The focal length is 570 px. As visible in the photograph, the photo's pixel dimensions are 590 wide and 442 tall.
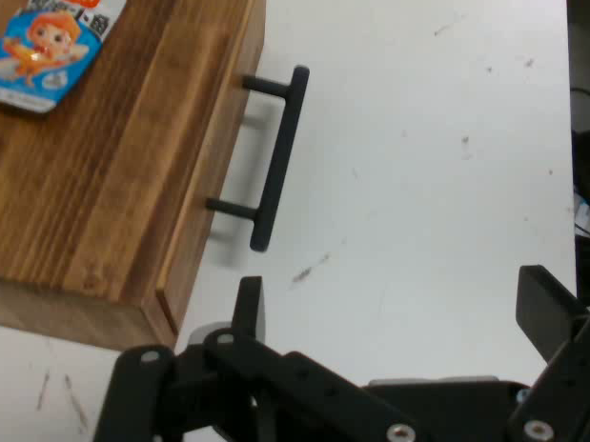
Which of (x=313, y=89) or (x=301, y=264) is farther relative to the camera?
(x=313, y=89)

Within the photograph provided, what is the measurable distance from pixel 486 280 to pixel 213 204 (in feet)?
0.796

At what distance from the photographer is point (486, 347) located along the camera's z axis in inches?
18.50

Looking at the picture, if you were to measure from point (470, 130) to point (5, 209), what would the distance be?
420 mm

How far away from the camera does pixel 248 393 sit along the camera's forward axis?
121mm

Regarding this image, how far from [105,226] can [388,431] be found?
295 mm

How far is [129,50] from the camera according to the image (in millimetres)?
418

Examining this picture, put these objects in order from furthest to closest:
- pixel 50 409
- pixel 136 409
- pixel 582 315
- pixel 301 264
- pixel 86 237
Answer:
1. pixel 301 264
2. pixel 50 409
3. pixel 86 237
4. pixel 582 315
5. pixel 136 409

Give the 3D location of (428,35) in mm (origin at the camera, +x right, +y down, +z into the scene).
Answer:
(144, -201, 628)

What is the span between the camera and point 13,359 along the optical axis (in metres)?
0.433

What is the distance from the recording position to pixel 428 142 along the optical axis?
22.06 inches

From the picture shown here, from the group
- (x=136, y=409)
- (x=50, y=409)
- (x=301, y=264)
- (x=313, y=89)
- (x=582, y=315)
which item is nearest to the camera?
(x=136, y=409)

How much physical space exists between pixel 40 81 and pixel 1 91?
2.5 centimetres

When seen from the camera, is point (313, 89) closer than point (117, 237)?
No

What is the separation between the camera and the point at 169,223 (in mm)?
366

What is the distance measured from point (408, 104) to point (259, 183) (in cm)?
17.8

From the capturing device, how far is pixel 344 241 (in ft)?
1.649

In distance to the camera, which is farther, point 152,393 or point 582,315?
point 582,315

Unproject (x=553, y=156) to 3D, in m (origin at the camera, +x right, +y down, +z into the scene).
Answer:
(0.252, -0.063, 0.567)

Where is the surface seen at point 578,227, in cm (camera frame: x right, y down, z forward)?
(54.2, 1.2, 111.5)

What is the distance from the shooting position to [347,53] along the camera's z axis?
0.605m

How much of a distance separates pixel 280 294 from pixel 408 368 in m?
0.117

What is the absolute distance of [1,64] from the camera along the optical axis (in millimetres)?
381
